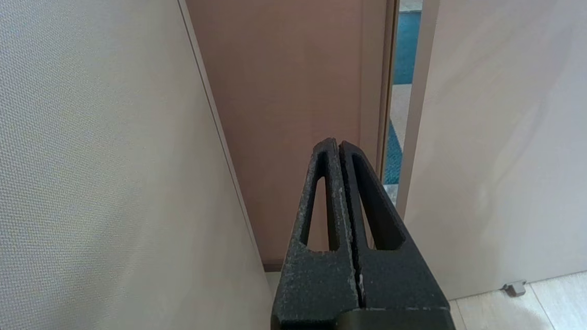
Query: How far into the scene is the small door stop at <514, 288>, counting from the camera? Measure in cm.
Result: 81.2 centimeters
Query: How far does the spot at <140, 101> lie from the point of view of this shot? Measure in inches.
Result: 16.7 inches
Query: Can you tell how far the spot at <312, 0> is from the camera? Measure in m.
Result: 0.671 meters
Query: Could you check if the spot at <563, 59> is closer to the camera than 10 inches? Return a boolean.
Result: false
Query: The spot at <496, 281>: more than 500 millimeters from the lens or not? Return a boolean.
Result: true
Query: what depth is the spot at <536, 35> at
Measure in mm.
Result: 489 millimeters
